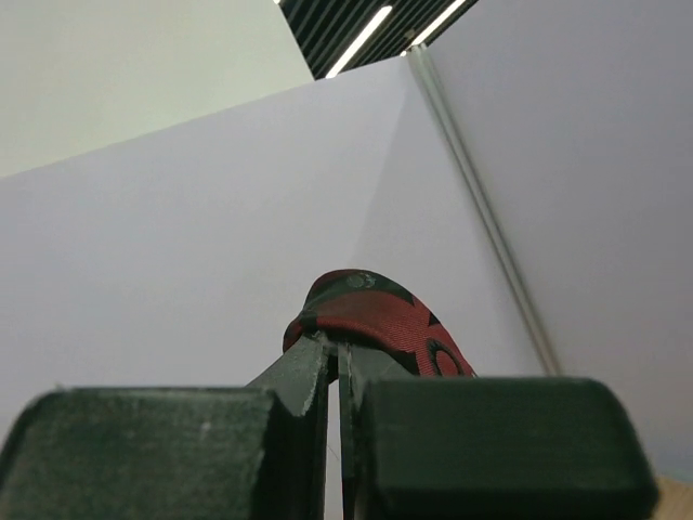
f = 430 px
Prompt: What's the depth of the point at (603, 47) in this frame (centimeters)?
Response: 62.1 cm

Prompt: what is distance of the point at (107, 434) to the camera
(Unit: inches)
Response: 1.3 in

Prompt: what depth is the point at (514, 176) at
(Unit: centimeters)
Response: 83.6 cm

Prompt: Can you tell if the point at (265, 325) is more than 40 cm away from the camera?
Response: yes

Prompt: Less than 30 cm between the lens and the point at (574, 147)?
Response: no

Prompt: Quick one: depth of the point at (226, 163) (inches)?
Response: 27.5 in

